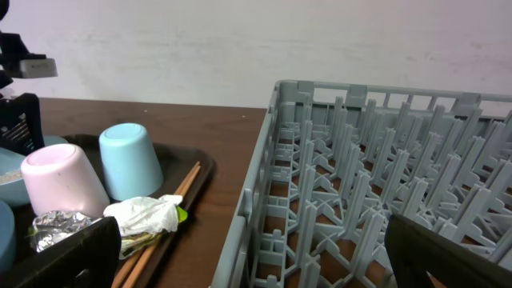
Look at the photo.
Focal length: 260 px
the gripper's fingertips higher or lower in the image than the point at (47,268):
Higher.
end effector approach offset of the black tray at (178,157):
306 millimeters.
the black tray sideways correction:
125 millimeters to the left.
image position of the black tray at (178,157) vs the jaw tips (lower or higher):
Higher.
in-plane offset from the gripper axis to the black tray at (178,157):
125 millimeters to the left, then 127 millimeters down.
